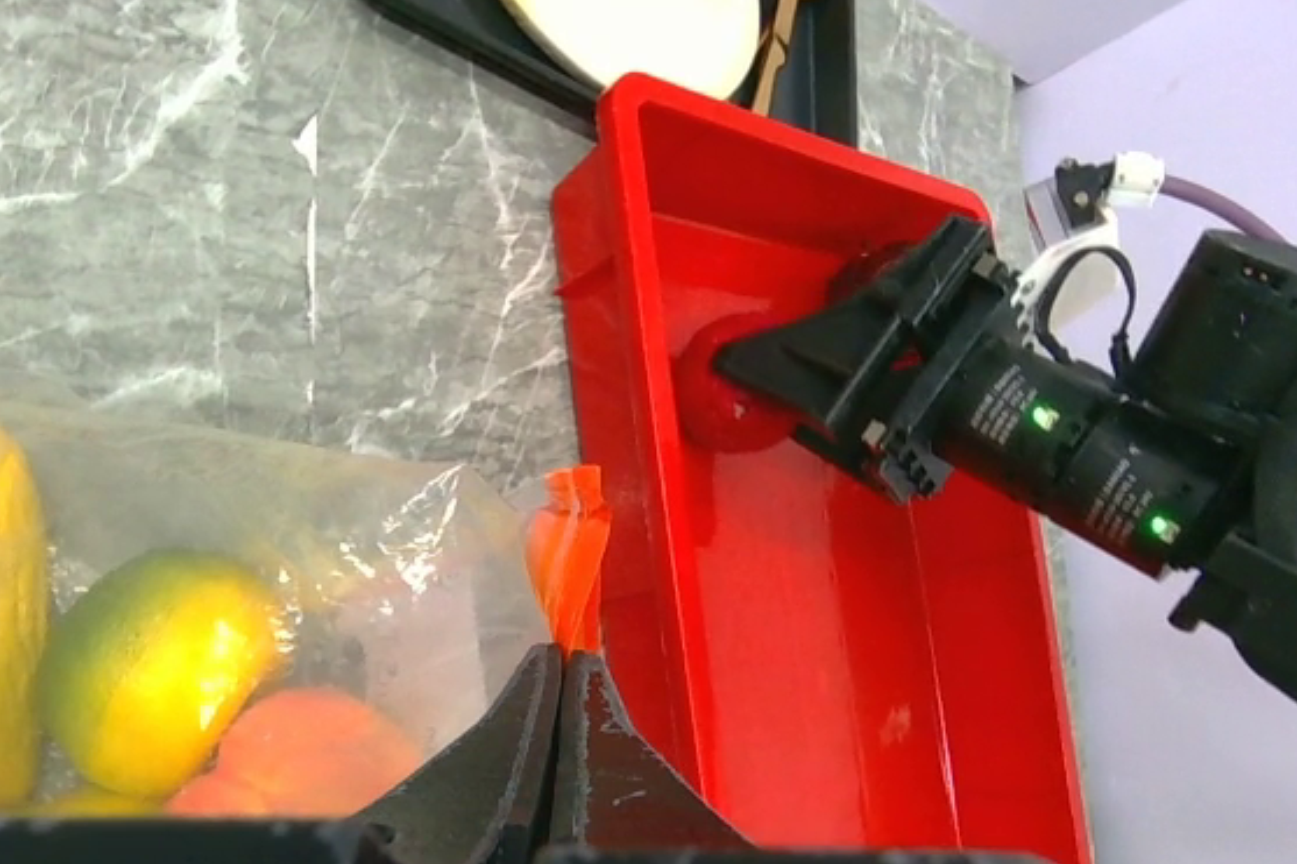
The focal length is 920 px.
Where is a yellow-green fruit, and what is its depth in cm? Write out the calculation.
Position in the image: (152, 662)
Edge pixels: (68, 756), (252, 571)
Size in the image = sqrt((252 - 68)**2 + (756 - 571)**2) = 261 px
Real size ~ 7.4 cm
Depth = focal length * real size / size in the image = 920 * 7.4 / 261 = 26.1 cm
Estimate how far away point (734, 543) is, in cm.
48.4
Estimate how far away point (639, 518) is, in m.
0.391
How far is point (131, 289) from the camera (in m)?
0.323
